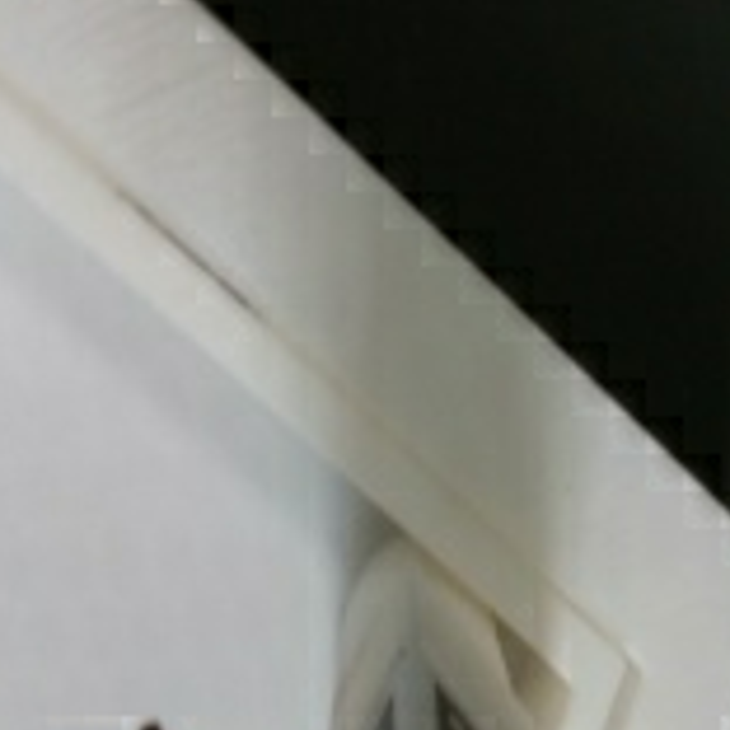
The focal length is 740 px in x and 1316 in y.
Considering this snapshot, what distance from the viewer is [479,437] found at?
0.395ft

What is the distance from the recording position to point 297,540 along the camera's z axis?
0.15 m

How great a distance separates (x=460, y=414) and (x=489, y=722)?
0.03 m

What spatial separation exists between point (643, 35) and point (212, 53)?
0.08 metres

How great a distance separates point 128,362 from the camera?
145 mm

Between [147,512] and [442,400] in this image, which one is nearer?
[442,400]

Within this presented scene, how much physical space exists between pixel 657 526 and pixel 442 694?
1.99 inches

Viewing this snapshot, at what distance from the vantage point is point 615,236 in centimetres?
14.4

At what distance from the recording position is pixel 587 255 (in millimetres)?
145

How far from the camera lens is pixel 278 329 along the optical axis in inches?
4.71

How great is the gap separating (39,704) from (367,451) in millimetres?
75

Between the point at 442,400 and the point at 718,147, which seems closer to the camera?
the point at 442,400

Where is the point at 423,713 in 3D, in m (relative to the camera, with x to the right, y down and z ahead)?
(0.007, 0.022, 0.083)

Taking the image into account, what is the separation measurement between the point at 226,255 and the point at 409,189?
0.04m

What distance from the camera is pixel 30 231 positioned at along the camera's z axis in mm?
143

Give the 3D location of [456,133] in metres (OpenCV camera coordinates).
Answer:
(0.018, -0.025, 0.143)

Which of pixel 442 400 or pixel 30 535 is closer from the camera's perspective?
pixel 442 400

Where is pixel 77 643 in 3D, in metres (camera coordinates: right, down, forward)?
(-0.055, 0.030, 0.148)

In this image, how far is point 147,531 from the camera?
14.7cm

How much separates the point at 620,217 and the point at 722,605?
0.05m

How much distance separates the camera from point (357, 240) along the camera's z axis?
0.12 meters
